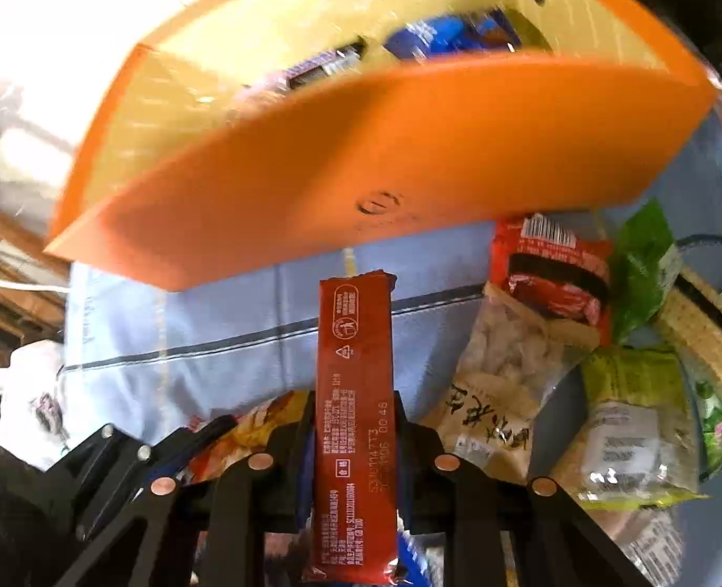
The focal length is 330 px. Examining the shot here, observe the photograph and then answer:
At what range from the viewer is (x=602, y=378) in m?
0.111

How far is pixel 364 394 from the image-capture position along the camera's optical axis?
9.7 centimetres

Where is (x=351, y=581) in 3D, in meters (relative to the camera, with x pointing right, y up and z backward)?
(-0.002, -0.082, -0.066)

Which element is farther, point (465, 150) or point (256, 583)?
point (465, 150)

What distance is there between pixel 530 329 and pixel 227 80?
31.9 centimetres

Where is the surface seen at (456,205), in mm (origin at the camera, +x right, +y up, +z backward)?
(46, 43, -149)

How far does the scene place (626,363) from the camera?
11.2 cm

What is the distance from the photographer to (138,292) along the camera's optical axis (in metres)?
0.232

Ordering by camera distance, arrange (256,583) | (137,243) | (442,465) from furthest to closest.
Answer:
(137,243) > (442,465) > (256,583)

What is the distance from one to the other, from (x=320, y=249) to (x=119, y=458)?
0.520 ft

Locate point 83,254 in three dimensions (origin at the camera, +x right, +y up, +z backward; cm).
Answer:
(-14.6, 2.4, -12.4)

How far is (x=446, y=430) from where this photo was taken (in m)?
0.141

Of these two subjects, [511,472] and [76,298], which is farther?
[76,298]

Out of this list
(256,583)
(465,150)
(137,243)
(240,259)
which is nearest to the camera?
(256,583)

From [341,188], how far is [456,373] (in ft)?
0.328

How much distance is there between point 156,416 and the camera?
20.2cm

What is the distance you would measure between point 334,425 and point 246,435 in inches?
2.27

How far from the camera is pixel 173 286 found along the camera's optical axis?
0.200m

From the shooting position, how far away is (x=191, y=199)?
109mm

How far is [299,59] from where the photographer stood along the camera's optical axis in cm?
23.7

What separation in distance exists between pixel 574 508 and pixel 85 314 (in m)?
0.400

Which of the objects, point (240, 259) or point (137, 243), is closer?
point (137, 243)
